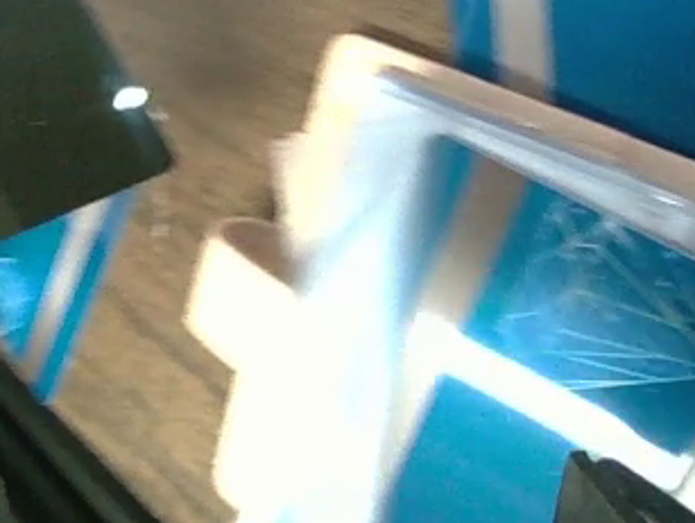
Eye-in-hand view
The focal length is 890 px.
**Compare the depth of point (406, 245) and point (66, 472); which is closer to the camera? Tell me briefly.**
Going with point (406, 245).

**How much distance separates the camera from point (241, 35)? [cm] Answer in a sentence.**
The depth is 18.4 centimetres.

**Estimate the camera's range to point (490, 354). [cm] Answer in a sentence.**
The camera is 14.2 centimetres from point (490, 354).

